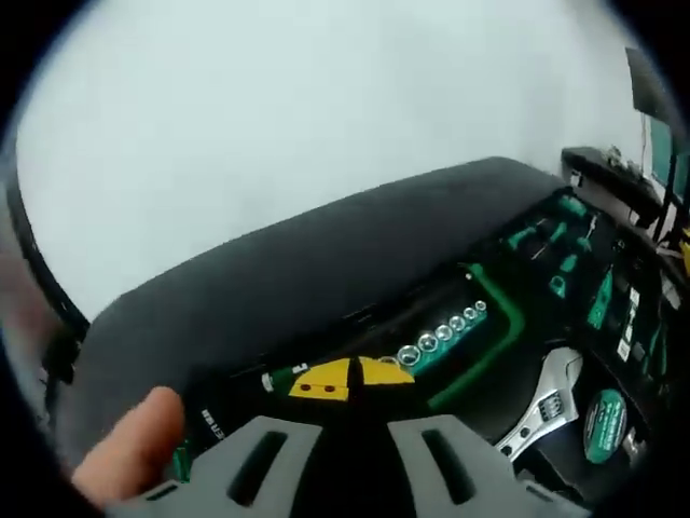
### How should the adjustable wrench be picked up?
Grip it firmly by its handle.

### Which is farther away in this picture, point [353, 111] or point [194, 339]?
Point [353, 111].

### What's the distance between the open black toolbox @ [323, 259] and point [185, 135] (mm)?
287 millimetres.

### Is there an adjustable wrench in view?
Yes, there is.

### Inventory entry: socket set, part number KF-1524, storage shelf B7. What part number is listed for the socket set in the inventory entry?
The part number listed for the socket set is KF-1524.

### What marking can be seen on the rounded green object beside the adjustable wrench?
It has pale lettering printed on its green surface.

